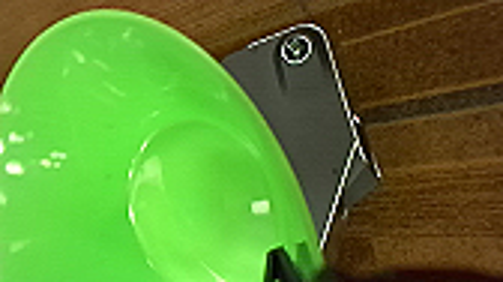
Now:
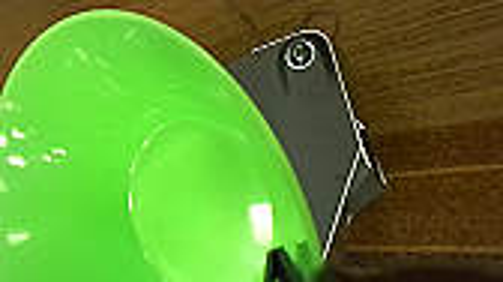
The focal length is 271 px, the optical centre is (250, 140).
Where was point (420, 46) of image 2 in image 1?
out of view
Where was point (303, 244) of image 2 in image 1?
on the gripper
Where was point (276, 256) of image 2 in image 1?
on the gripper
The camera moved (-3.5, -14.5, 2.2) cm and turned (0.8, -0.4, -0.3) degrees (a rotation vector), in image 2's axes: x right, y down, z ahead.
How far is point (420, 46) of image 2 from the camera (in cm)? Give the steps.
Match in image 1: out of view, so can't triangulate
Depth by eye ≈ 61.8 cm
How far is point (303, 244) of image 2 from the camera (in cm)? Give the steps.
Match in image 1: it moves with the camera, so can't triangulate
Depth by eye ≈ 12.0 cm
